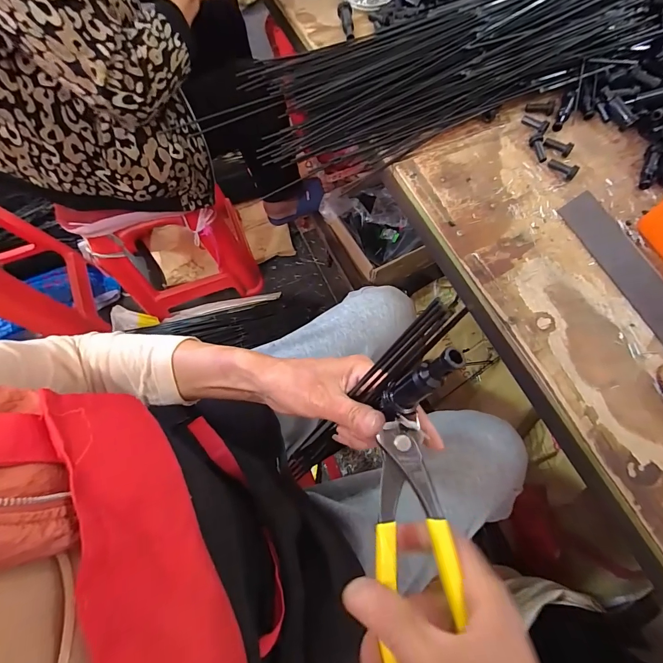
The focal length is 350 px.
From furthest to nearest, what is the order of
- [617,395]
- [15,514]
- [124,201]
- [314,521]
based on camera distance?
[124,201]
[314,521]
[617,395]
[15,514]

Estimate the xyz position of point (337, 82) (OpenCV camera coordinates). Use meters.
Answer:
(0.009, -0.355, 0.494)

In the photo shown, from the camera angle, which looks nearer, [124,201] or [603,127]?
[603,127]

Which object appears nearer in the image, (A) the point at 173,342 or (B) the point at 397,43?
(A) the point at 173,342

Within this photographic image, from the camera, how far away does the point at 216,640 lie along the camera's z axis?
0.209 metres

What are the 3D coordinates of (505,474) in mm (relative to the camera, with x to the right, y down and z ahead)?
(201, 165, 392)

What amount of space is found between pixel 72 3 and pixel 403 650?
0.728m

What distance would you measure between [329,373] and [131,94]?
54.9cm

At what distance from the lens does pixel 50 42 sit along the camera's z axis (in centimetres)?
46.9

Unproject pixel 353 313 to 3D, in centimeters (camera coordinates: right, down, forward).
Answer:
(3.1, -2.4, 47.6)

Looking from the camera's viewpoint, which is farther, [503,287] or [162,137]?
[162,137]

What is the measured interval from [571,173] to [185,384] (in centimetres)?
54.3

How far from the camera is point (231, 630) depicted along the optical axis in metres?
0.220

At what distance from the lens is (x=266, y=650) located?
341 millimetres

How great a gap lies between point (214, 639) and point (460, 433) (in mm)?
318

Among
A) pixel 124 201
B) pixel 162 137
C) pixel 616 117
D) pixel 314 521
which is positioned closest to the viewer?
pixel 314 521

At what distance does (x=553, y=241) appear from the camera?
1.375 ft

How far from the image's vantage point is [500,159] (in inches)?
18.34

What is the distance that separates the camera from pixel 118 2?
564 millimetres

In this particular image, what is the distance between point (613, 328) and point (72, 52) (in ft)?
2.501

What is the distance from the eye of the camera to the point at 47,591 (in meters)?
0.178

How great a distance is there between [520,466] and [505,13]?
62.1 centimetres

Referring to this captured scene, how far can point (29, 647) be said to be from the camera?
16.3 cm
